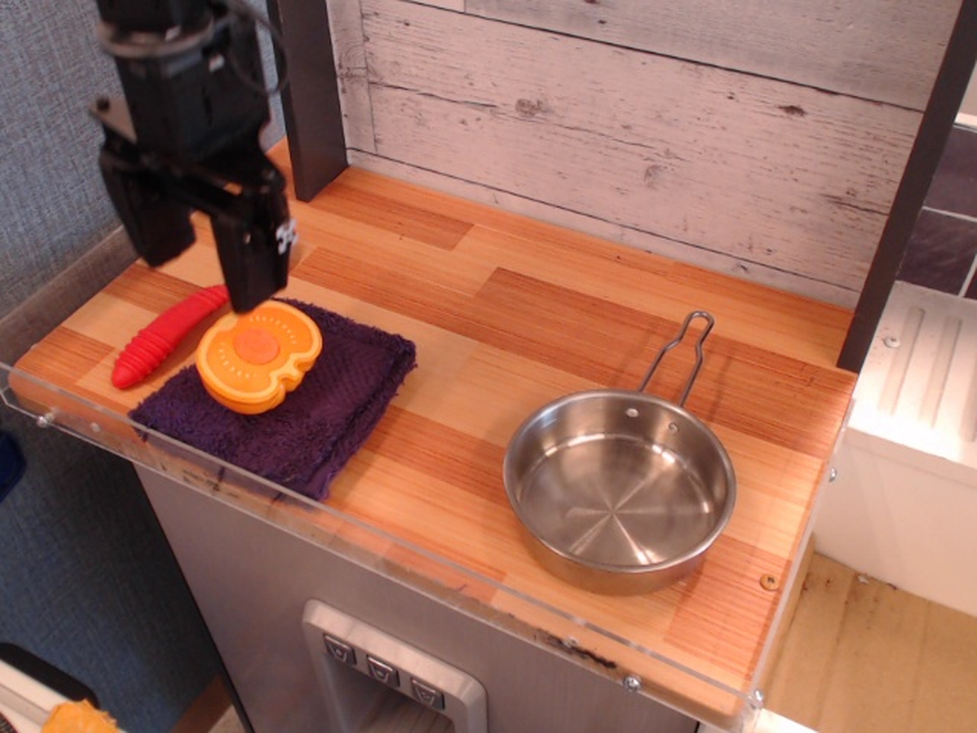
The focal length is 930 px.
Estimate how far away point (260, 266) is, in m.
0.38
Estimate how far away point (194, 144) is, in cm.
34.6
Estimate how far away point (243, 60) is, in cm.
34.9
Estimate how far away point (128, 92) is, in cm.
34.0
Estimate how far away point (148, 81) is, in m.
0.33
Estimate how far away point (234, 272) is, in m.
0.37
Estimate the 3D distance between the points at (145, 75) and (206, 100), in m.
0.02
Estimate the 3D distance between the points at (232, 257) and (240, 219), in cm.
1.9
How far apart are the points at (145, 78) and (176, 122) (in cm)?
1.8
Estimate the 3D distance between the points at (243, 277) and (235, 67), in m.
0.08
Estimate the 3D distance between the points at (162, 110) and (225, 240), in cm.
5.1
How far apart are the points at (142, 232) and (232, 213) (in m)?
0.07
